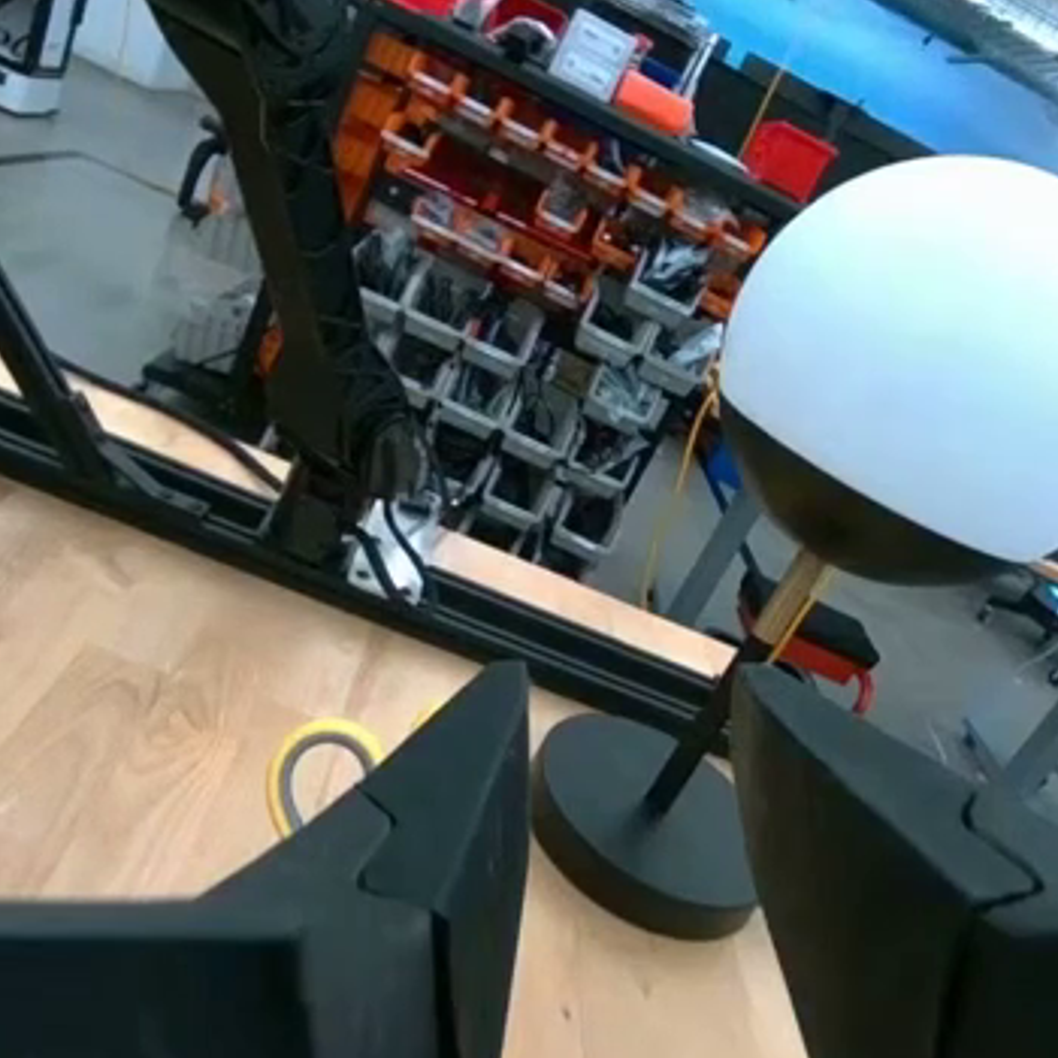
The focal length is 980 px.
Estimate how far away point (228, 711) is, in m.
0.509
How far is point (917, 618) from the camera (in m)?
4.097
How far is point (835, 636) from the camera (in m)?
2.502
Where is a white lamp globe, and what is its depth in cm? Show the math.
Pixel: (944, 361)
Edge pixels: (946, 158), (946, 581)
Apparent size = 581 − 158 = 423 px
Physical size ≈ 18.5 cm
Distance from the camera = focal length × physical size / apparent size = 980 × 18.5 / 423 = 42.9 cm
